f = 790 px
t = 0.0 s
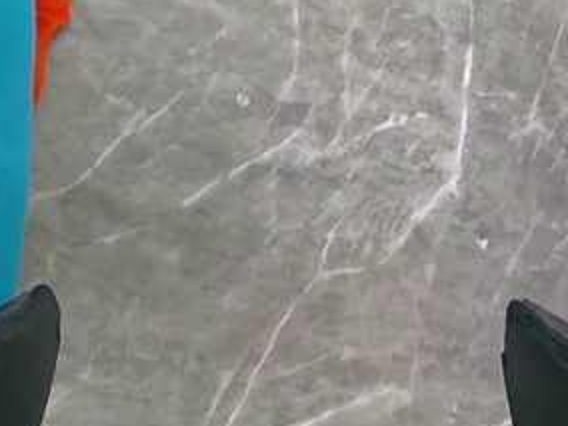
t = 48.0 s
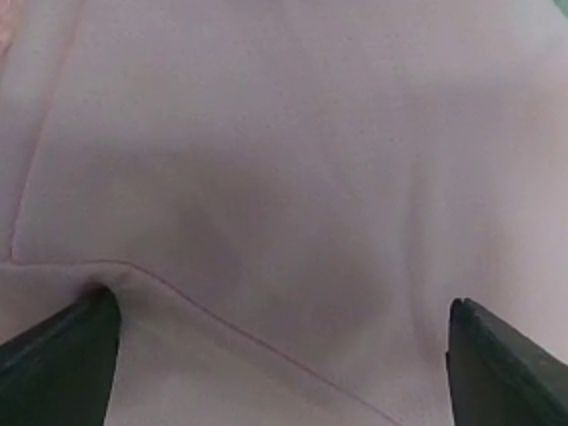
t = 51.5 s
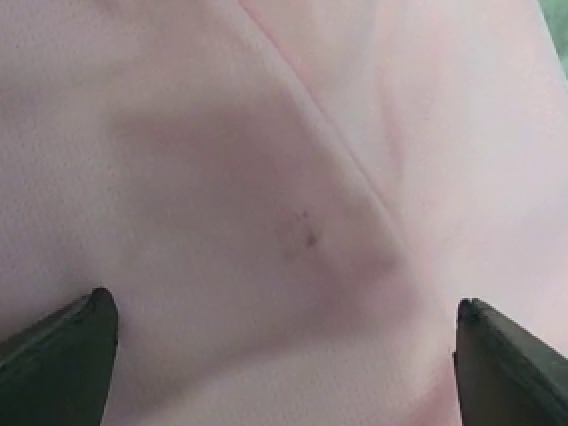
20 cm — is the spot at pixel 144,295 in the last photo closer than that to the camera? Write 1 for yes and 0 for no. 1
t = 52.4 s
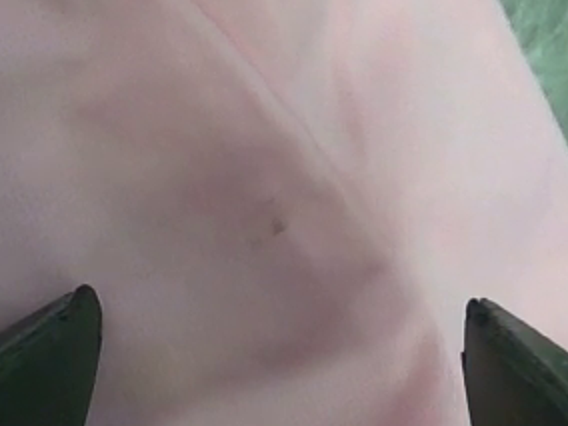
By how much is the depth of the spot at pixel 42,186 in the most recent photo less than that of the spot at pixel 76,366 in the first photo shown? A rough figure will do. 21 cm
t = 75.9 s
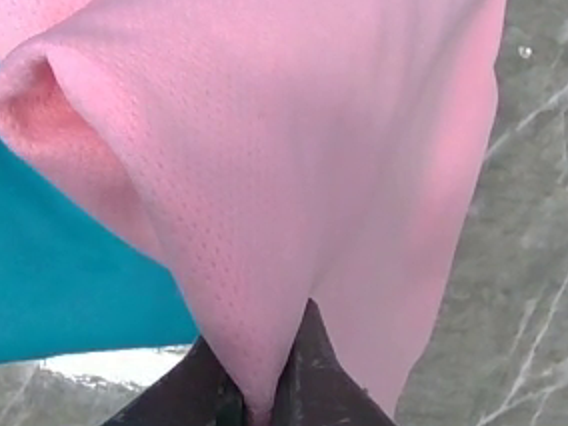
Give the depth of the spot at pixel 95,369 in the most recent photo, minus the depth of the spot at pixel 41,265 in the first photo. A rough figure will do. 8 cm
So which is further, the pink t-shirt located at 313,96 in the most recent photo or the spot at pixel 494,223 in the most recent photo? The spot at pixel 494,223 in the most recent photo
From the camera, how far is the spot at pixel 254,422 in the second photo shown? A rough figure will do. Roughly 17 cm
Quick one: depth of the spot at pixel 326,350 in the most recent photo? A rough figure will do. Roughly 11 cm
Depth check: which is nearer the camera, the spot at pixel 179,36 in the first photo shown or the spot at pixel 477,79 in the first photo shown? The spot at pixel 179,36 in the first photo shown
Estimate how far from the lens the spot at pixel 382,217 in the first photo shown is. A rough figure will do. Roughly 45 cm
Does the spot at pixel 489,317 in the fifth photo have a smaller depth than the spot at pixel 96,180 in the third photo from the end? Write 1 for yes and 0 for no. 0
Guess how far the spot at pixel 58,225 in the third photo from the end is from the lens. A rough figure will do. Roughly 14 cm
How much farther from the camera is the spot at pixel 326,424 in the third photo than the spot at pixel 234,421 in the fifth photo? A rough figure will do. 8 cm
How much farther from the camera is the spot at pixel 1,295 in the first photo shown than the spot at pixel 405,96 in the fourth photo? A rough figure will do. 7 cm
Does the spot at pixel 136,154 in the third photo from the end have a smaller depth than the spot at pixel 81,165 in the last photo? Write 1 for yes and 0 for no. 0
